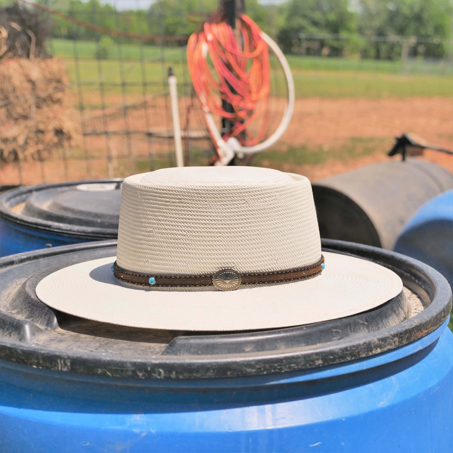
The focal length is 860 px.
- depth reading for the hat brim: 76.5 centimeters.
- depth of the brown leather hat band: 78.4 centimeters.
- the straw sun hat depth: 78.4 centimeters.
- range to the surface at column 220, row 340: 69.9 centimeters.
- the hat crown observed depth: 78.1 centimeters.
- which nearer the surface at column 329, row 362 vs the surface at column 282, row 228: The surface at column 329, row 362.
